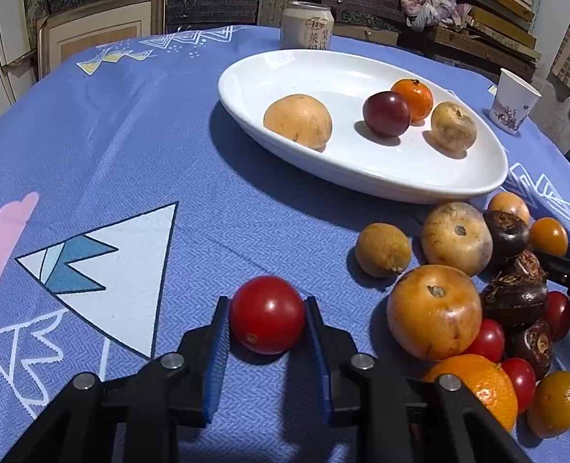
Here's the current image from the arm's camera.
Q1. Find the distance between point column 127, row 397 and the camera.
A1. Roughly 6.0 centimetres.

Q2. closer one? point column 400, row 392 / the red tomato near column 268, row 315
A2. Point column 400, row 392.

Q3. how much behind the blue-clothed table near column 89, row 144 is point column 92, row 19
A3. Roughly 58.4 centimetres.

